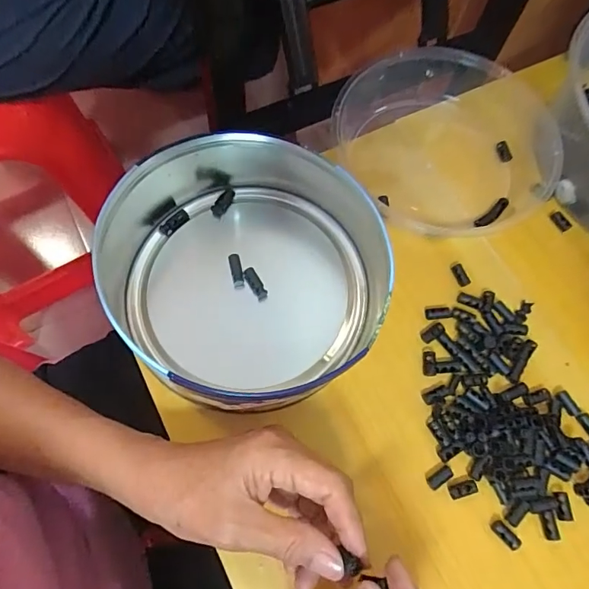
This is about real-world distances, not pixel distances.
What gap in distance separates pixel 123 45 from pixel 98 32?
0.029 metres

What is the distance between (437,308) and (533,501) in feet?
0.488

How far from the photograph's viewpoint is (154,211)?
1.213 feet

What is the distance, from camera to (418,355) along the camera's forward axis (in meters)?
0.342

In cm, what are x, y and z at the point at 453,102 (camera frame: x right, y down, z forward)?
(15.4, -18.6, 42.6)

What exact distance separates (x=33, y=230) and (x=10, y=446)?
848 mm

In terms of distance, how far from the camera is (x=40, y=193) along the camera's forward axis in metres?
0.964

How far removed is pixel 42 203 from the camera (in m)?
0.968

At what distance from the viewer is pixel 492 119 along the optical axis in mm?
418

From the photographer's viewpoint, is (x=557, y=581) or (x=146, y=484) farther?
(x=557, y=581)

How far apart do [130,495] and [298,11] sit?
44.3 cm

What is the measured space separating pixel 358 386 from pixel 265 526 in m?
0.126

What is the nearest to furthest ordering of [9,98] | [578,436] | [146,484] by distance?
[146,484], [578,436], [9,98]

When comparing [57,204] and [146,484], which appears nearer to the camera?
[146,484]

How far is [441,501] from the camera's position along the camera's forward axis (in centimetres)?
30.7

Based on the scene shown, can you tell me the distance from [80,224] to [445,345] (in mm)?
911

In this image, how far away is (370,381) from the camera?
333 mm

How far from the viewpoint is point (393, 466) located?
0.316 m

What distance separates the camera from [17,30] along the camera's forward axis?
448 millimetres

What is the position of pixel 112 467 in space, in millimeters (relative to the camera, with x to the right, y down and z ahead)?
(-108, 103, 262)

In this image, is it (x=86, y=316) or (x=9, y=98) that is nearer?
(x=9, y=98)

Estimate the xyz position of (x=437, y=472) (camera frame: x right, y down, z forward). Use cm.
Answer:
(10.0, 12.6, 31.1)

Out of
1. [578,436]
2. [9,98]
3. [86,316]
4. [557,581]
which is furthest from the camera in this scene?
[86,316]
